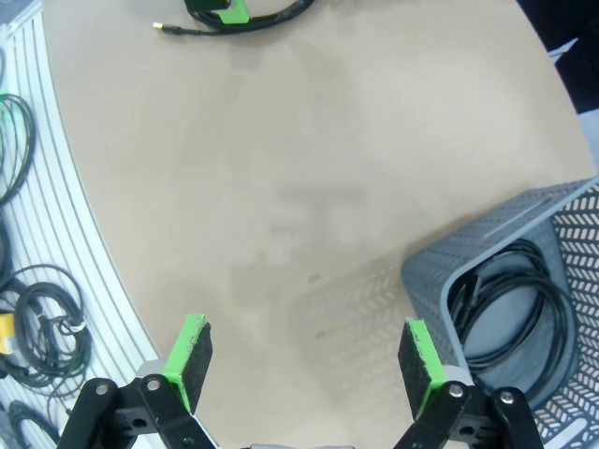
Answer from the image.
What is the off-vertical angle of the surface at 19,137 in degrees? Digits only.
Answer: 86
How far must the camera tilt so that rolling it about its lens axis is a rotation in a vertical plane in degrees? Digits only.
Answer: 88
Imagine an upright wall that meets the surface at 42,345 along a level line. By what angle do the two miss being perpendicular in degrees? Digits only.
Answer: 12
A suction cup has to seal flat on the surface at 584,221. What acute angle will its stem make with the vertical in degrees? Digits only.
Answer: 87
